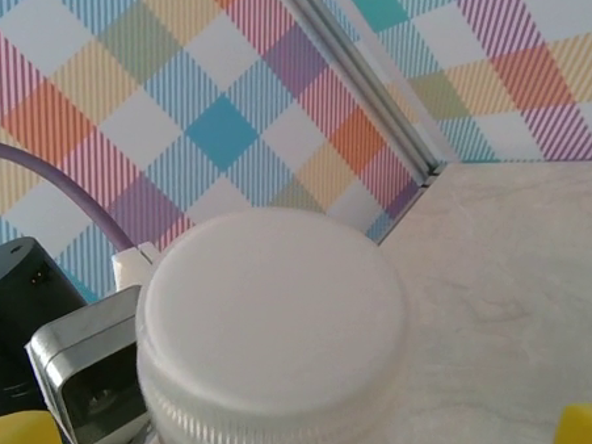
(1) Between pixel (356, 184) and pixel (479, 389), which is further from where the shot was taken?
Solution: pixel (356, 184)
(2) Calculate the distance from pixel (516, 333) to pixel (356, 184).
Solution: about 0.443 m
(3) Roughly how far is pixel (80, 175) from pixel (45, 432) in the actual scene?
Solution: about 0.689 m
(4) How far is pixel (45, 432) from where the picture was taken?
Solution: about 0.088 m
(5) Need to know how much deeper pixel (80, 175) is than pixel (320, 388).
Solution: about 0.653 m
